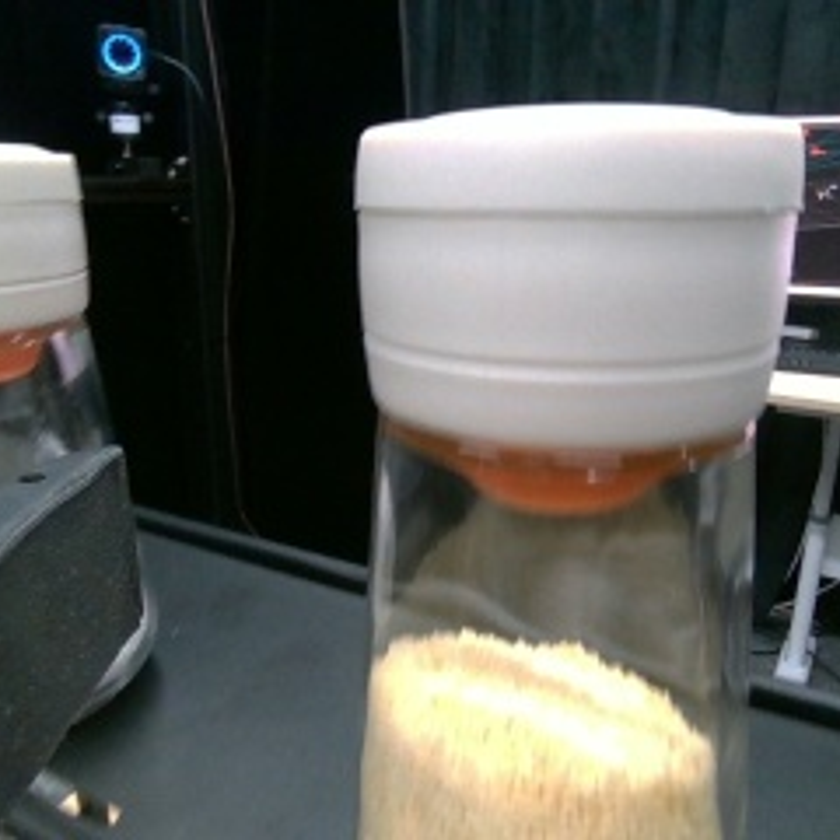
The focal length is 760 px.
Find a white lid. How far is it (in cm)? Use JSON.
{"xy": [575, 229], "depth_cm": 7.2}
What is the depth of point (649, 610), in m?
0.088
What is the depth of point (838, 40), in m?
1.898
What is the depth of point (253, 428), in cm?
148.0
